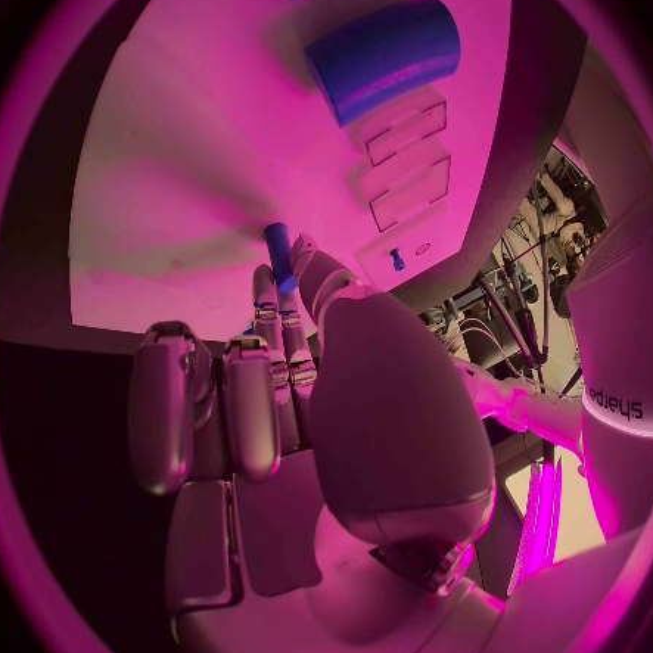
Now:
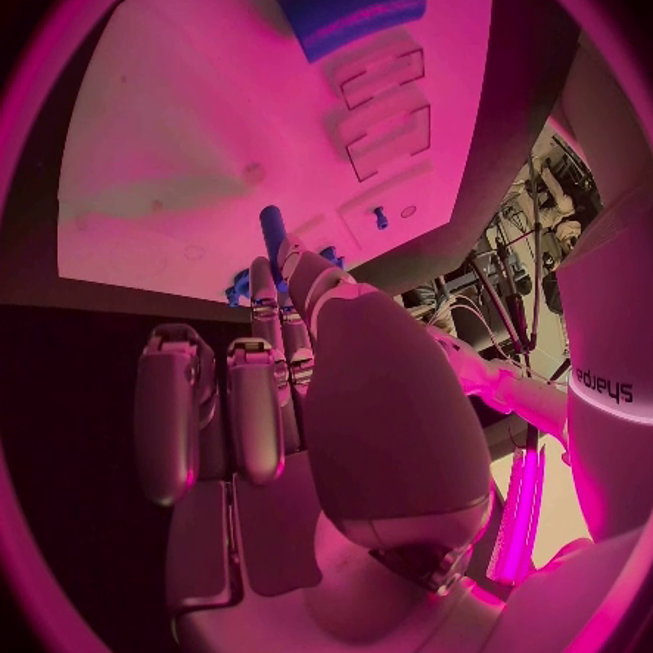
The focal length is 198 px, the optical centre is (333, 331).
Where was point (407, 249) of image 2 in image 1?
[419, 280]
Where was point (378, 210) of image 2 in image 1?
[394, 251]
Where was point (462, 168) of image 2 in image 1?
[473, 203]
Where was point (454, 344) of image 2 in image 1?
[468, 369]
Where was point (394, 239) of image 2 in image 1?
[407, 274]
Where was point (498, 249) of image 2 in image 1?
[505, 265]
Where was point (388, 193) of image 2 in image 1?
[404, 235]
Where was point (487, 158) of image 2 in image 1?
[496, 189]
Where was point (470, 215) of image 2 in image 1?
[480, 241]
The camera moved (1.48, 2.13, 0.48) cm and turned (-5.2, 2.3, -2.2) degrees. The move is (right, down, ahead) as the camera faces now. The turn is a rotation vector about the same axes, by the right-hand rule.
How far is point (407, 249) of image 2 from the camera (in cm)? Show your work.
Match in image 1: (419, 280)
Lens distortion: too large to triangulate
Estimated depth: about 37.0 cm
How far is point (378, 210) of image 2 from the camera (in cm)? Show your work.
Match in image 1: (394, 251)
Lens distortion: too large to triangulate
Estimated depth: about 21.4 cm
